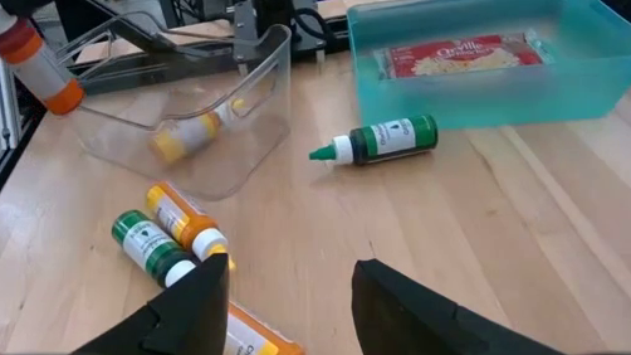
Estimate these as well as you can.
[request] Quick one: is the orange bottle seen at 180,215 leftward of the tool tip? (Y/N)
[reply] Y
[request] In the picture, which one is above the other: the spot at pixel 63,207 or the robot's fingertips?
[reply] the spot at pixel 63,207
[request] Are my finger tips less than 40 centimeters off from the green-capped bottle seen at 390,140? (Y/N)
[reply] Y
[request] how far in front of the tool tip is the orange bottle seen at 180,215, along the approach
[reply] ~226 millimeters
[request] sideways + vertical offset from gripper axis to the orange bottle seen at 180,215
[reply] left 76 millimeters and down 78 millimeters
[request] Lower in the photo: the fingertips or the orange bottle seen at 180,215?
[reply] the fingertips
